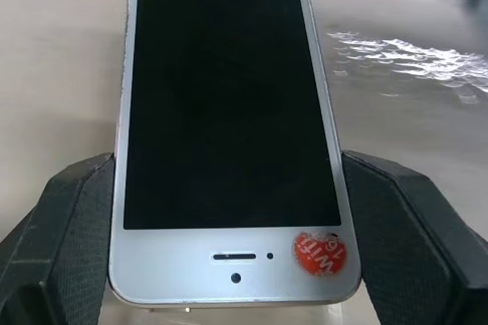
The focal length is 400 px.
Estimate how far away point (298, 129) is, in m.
0.108
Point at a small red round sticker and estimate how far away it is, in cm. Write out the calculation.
Location: (319, 254)
Edges: (294, 253), (346, 255)
Size in the image = √((346 - 294)² + (255 - 253)²) = 52 px
Physical size ≈ 1.2 cm
Distance from the camera = focal length · physical size / size in the image = 400 · 1.2 / 52 = 9.2 cm
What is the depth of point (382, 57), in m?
0.204
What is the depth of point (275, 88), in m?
0.115
